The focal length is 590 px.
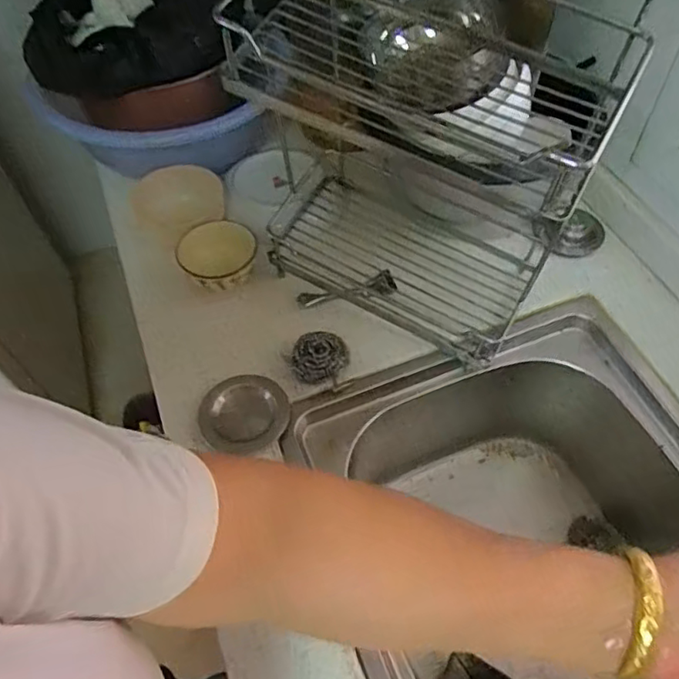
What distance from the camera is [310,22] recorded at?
0.503 meters

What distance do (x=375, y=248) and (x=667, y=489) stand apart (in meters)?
0.459

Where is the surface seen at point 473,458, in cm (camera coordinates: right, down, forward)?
(18.0, 15.8, 77.4)

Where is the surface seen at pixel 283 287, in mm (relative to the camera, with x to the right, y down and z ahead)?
(-64, -61, 687)

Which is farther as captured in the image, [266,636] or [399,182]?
[399,182]

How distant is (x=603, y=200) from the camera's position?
734 millimetres

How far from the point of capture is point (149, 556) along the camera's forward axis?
0.237 metres

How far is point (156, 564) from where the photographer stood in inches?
9.45

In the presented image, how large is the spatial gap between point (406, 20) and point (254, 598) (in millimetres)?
569

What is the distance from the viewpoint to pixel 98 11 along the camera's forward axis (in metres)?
0.700

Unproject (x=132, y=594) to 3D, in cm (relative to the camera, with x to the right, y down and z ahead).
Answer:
(-8.4, 10.4, 24.2)

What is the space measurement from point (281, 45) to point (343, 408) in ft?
1.148

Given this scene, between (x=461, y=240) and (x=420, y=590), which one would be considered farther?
(x=461, y=240)

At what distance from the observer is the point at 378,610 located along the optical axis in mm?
287

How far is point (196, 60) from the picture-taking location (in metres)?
0.645

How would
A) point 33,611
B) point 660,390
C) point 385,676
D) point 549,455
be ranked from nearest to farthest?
1. point 33,611
2. point 385,676
3. point 660,390
4. point 549,455

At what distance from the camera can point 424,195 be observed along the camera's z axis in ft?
2.309

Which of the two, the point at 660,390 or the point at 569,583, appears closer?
the point at 569,583

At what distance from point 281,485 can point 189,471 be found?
47 millimetres

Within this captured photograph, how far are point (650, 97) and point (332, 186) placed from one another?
368 millimetres

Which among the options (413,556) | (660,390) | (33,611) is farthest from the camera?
(660,390)

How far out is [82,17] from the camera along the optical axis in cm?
70.3

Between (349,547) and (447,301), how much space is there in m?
0.429
